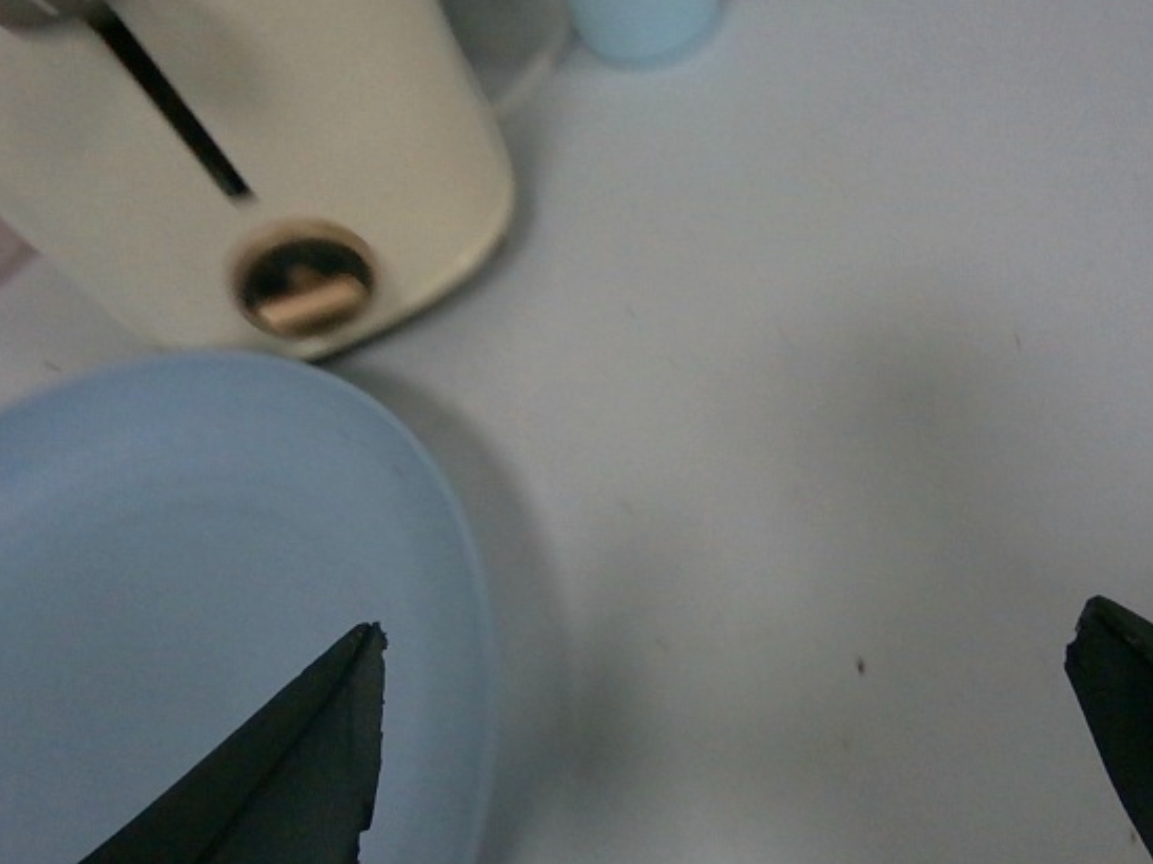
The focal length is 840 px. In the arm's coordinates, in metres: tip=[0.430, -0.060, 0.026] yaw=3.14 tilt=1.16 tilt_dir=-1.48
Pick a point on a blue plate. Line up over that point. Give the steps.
Blue plate: at (181, 524)
Going straight down, the gripper lands at: (755, 812)
Gap right in the image ≈ -0.158 m
Gap up in the image ≈ 0.081 m
Image right, in the arm's axes = (cos(yaw), sin(yaw)) = (cos(3.14), sin(3.14)) = (-1.000, 0.002)
Image up, in the arm's axes = (-sin(yaw), cos(yaw)) = (-0.002, -1.000)
Move = gap right × image right + gap up × image up = -0.158 × (-1.000, 0.002) + 0.081 × (-0.002, -1.000) = (0.158, -0.081) m
New position = tip + move = (0.430, -0.060) + (0.158, -0.081) = (0.588, -0.141) m
Length of the move = √(0.158² + (-0.081)²) = 0.178 m
Lined up before the move (within 0.02 m)? 0.178 ≥ 0.02, so no
